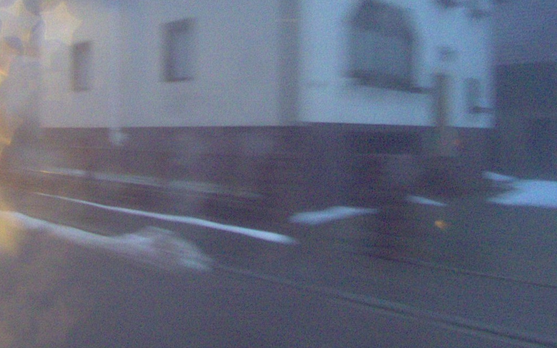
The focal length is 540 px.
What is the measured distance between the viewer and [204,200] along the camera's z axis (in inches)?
326

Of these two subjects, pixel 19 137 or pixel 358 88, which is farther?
pixel 19 137

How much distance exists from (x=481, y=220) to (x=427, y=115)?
370 cm

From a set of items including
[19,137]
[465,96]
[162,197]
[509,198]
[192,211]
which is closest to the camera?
[192,211]

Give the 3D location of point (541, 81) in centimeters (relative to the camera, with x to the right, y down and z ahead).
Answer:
(844, -296, 1831)

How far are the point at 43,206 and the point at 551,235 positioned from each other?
865cm

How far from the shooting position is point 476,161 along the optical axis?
15252 millimetres

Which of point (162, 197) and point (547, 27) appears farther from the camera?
point (547, 27)

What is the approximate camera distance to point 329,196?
9.61 metres

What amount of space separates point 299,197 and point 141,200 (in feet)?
10.6

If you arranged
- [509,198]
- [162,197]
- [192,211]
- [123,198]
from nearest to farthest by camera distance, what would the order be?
[192,211], [162,197], [123,198], [509,198]

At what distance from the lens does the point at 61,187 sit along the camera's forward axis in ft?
36.5

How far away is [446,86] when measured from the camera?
545 inches

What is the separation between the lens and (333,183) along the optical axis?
9.70m

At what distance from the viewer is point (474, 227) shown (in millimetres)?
9025

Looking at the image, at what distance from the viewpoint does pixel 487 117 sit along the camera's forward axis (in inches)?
624

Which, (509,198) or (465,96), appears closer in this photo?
(509,198)

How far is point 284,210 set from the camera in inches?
290

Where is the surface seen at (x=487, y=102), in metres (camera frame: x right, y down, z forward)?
(5.84, -1.99, 15.83)

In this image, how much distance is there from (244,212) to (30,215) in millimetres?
4035

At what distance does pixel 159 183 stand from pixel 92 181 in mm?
1509

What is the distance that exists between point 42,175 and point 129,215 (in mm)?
4026

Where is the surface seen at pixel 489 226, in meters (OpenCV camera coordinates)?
(3.31, 0.78, 9.08)
